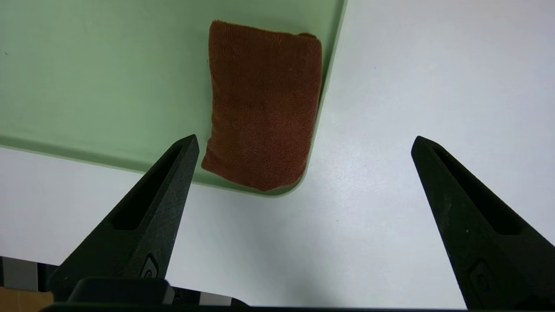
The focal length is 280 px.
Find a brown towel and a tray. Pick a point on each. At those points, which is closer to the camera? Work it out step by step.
Brown towel: pixel (265, 62), depth ≈ 19.6 cm
Tray: pixel (106, 88), depth ≈ 26.1 cm
Depths: 19.6 < 26.1
Answer: brown towel
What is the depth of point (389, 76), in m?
0.258
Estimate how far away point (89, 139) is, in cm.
27.6
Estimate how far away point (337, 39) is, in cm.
24.8
